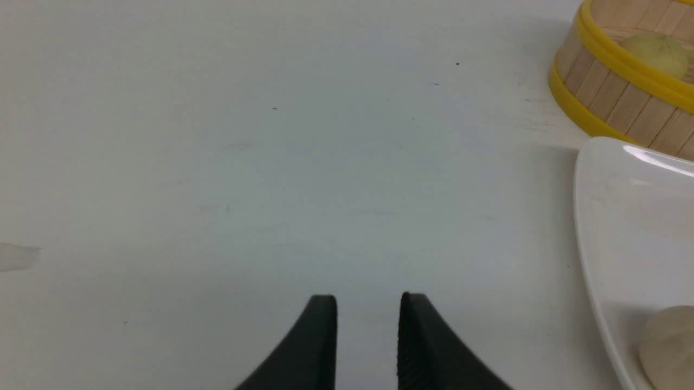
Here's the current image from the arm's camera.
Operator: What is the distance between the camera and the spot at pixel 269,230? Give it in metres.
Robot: 0.275 m.
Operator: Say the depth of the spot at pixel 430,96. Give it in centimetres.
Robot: 39.8 cm.
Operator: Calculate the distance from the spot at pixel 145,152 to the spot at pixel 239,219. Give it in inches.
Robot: 3.2 in.
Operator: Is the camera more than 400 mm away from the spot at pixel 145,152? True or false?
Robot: False.
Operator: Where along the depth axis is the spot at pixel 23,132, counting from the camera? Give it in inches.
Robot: 12.0 in.
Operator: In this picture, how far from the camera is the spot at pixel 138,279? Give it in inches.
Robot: 9.5 in.
